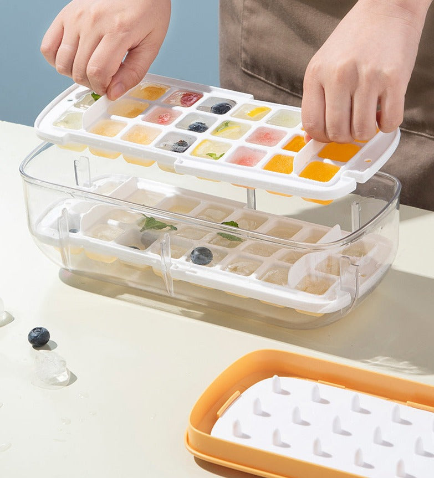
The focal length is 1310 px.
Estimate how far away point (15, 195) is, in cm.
122.6
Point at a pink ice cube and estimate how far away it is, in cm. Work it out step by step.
Pixel: (266, 137)
Edge pixels: (247, 138), (285, 134)
Size in the image = sqrt((285 - 247)^2 + (138 - 134)^2) = 38 px
True size: about 3.0 cm
Depth = focal length * true size / size in the image = 1310 * 3.0 / 38 = 103.4 cm
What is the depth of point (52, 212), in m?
1.103
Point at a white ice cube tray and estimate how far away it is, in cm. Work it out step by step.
Pixel: (220, 168)
Edge pixels: (43, 110), (381, 165)
Size in the image = sqrt((381 - 43)^2 + (165 - 110)^2) = 342 px
True size: about 26.5 cm
Depth = focal length * true size / size in the image = 1310 * 26.5 / 342 = 101.5 cm
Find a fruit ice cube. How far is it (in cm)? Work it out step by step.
Pixel: (338, 152)
Edge pixels: (318, 153), (359, 149)
Size in the image = sqrt((359 - 318)^2 + (153 - 149)^2) = 41 px
True size: about 3.2 cm
Depth = focal length * true size / size in the image = 1310 * 3.2 / 41 = 102.2 cm
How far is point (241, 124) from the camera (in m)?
1.047
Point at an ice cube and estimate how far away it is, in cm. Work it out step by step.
Pixel: (51, 368)
Edge pixels: (35, 351), (66, 384)
Size in the image = sqrt((66 - 35)^2 + (384 - 351)^2) = 45 px
True size: about 3.4 cm
Depth = focal length * true size / size in the image = 1310 * 3.4 / 45 = 99.0 cm
